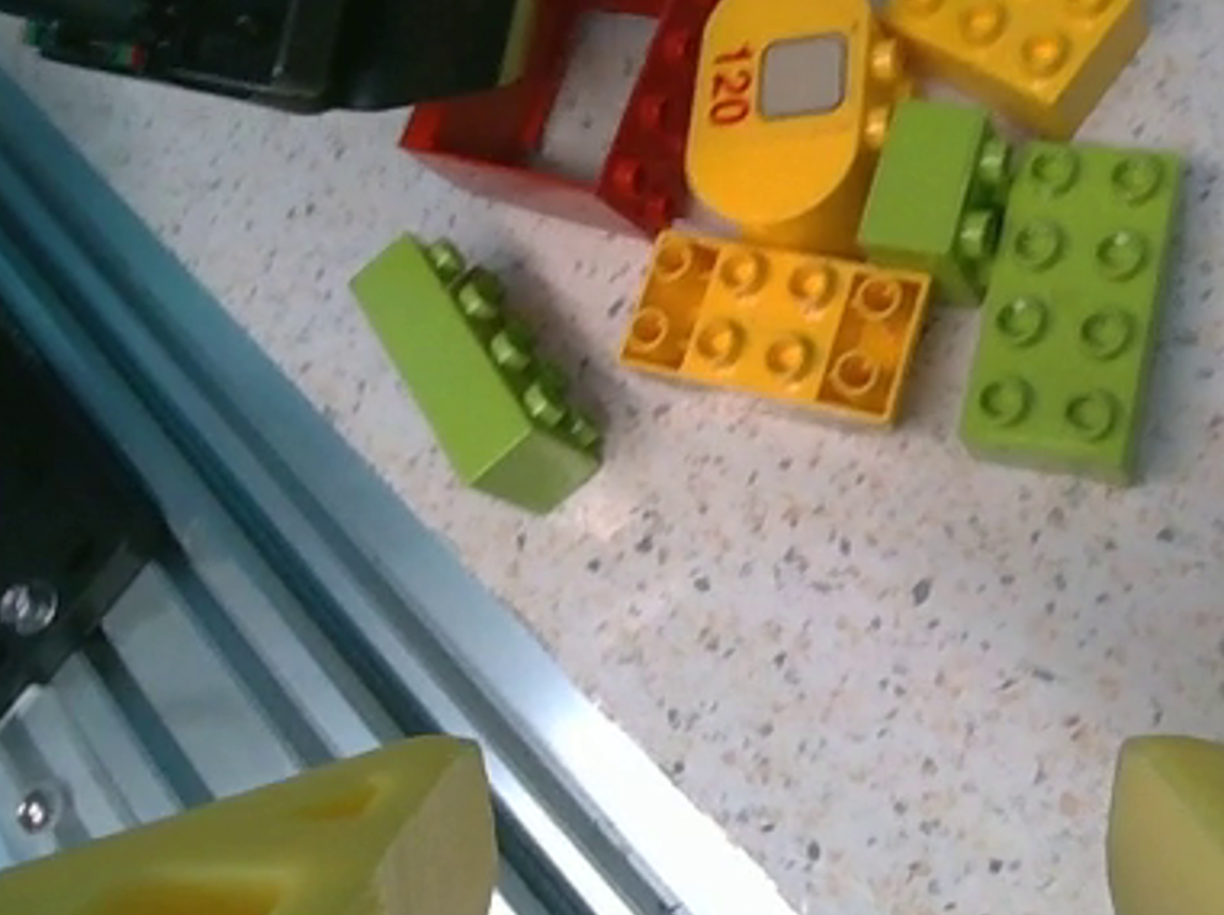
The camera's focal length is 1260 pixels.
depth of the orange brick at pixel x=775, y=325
Approx. 26.0 cm
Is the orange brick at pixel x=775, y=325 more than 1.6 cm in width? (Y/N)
Y
